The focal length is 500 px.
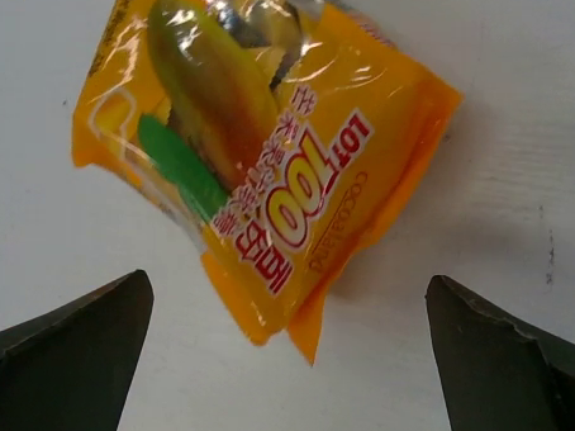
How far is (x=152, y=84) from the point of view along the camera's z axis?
21.2 cm

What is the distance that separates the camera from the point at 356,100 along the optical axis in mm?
170

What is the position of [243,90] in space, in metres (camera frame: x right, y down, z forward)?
(-0.017, -0.048, 0.195)

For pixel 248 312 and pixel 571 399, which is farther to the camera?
pixel 248 312

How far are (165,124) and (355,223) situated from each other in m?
0.091

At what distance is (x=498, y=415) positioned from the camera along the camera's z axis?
0.093 m

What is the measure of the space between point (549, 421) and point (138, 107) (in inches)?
7.57

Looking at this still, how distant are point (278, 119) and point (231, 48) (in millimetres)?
34

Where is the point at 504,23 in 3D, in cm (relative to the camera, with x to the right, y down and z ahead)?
(9.0, -7.9, 20.3)

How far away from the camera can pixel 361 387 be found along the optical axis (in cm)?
24.7

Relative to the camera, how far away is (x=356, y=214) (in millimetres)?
182

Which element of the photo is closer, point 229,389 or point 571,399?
point 571,399

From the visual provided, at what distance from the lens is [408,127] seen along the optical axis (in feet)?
0.548

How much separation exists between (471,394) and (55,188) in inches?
13.18

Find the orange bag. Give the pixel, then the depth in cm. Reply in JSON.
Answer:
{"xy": [260, 135], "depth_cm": 19.4}

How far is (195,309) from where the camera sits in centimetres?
30.1

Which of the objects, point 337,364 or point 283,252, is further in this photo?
point 337,364

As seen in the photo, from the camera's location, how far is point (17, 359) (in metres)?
0.084
